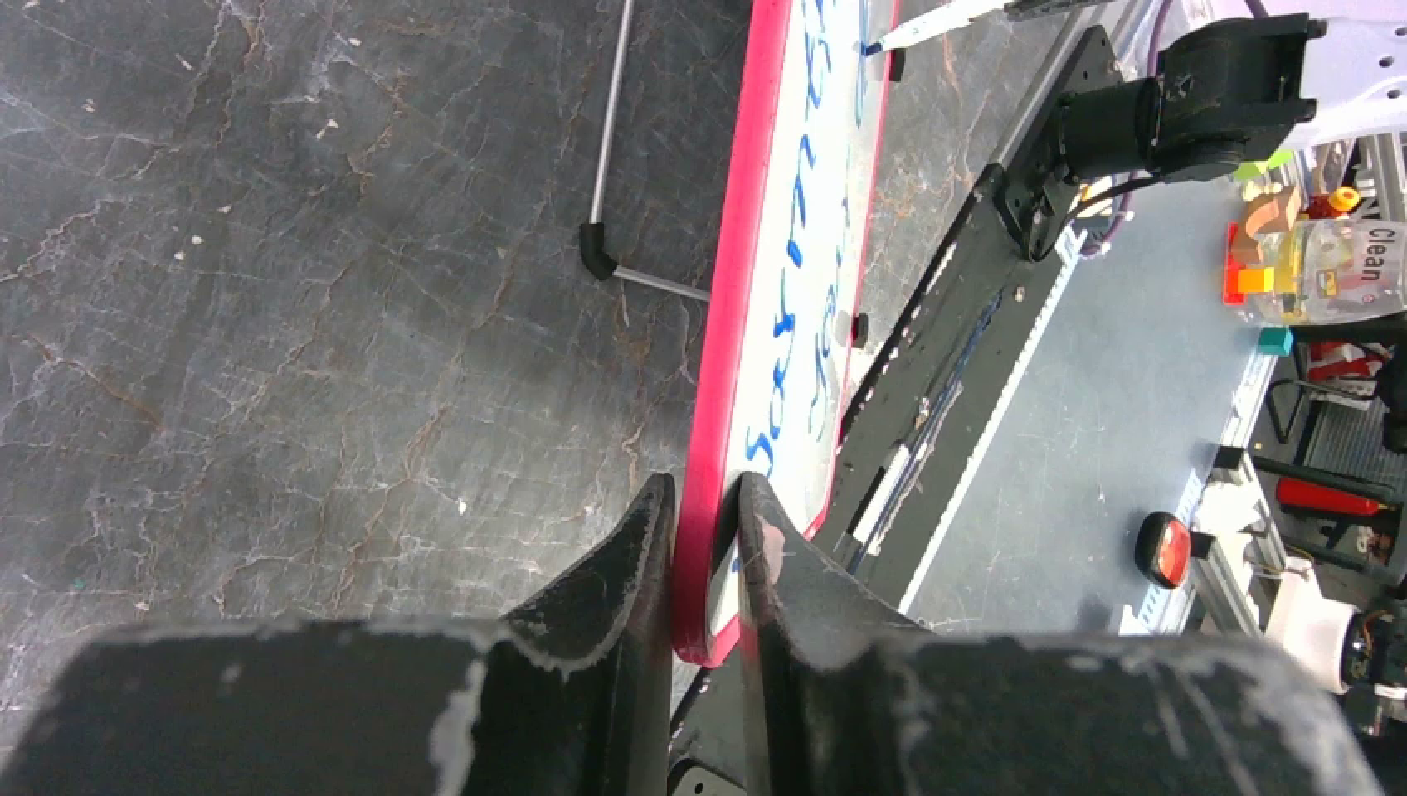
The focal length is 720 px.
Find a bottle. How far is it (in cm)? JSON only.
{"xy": [1336, 257], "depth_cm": 75.6}
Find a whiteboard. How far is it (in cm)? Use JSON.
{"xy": [759, 355], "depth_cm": 13.5}
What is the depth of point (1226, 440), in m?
0.814
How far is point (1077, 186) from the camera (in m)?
0.551
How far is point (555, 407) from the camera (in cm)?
31.6
